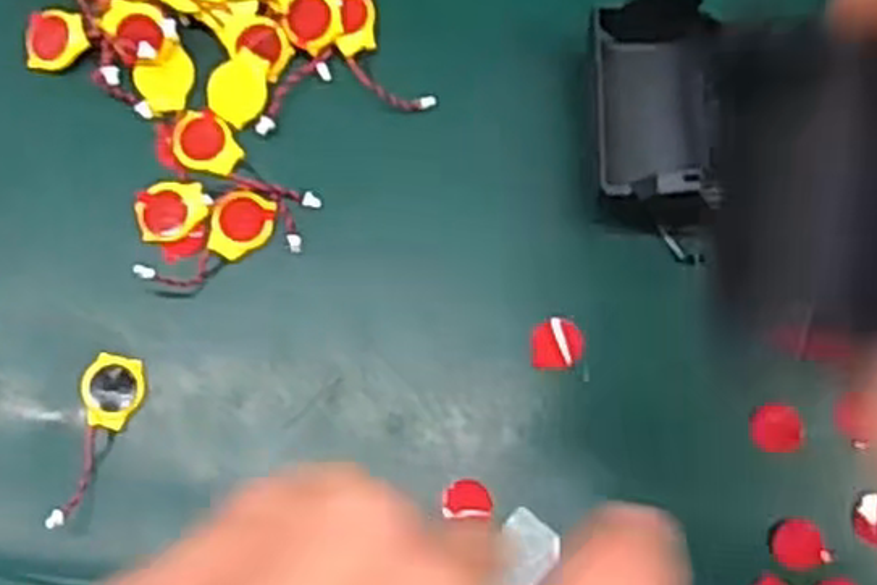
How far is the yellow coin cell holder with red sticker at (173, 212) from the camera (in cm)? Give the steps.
Opposite edges: (134, 212), (208, 212)
Actual size ≈ 2.5 cm
Apparent size = 208 - 134 = 74 px
Focal length ≈ 1110 px
Distance = focal length · actual size / apparent size = 1110 · 2.5 / 74 = 37.5 cm
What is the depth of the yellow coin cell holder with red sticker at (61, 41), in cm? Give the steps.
Opposite edges: (24, 42), (90, 42)
Actual size ≈ 2.2 cm
Apparent size = 90 - 24 = 66 px
Distance = focal length · actual size / apparent size = 1110 · 2.2 / 66 = 37.0 cm
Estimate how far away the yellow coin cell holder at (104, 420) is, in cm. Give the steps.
Opposite edges: (105, 352), (62, 527)
Actual size ≈ 5.8 cm
Apparent size = √((105 - 62)² + (527 - 352)²) = 180 px
Distance = focal length · actual size / apparent size = 1110 · 5.8 / 180 = 35.8 cm
